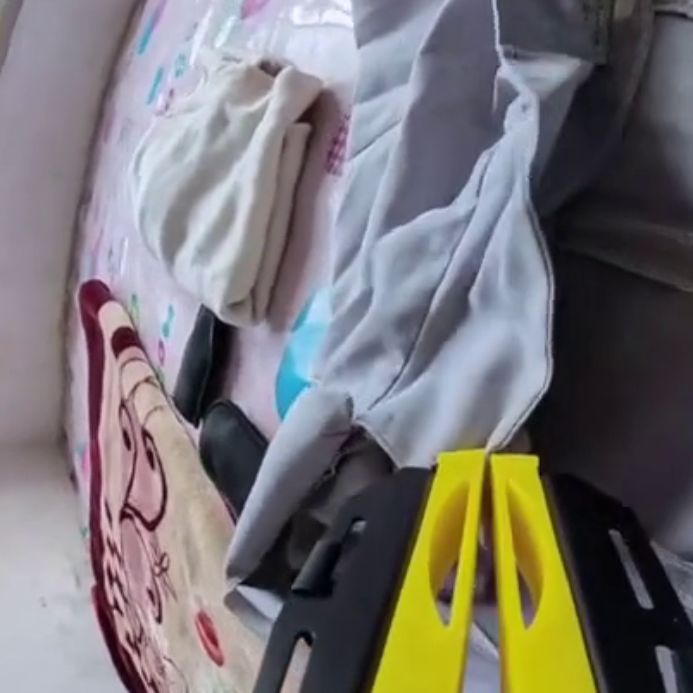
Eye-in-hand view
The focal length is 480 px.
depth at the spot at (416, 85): 267 millimeters.
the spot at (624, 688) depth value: 50 millimeters.
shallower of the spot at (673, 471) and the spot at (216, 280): The spot at (673, 471).
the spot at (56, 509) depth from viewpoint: 1893 millimeters.
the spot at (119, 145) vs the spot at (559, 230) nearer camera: The spot at (559, 230).
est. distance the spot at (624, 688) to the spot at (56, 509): 2352 millimeters.
